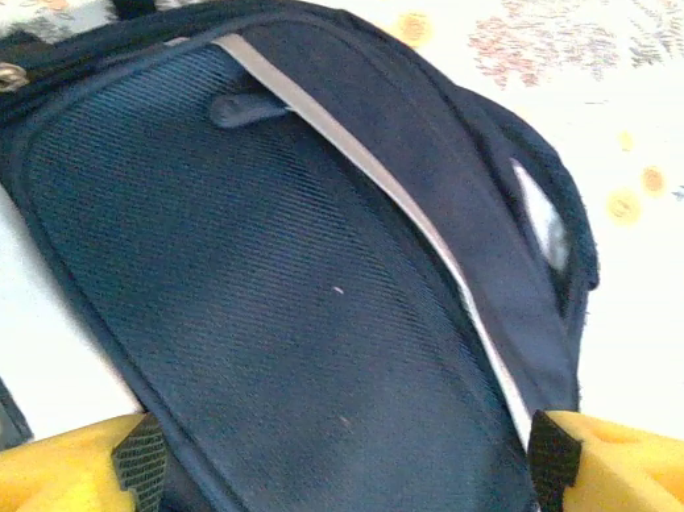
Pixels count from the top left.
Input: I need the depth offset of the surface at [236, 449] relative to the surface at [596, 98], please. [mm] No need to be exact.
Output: -215mm
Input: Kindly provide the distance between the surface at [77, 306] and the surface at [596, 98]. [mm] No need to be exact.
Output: 391mm
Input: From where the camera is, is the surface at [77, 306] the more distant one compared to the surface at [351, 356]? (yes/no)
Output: no
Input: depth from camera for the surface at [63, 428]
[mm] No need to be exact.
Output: 163mm
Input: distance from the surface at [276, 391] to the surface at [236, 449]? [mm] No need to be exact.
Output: 25mm
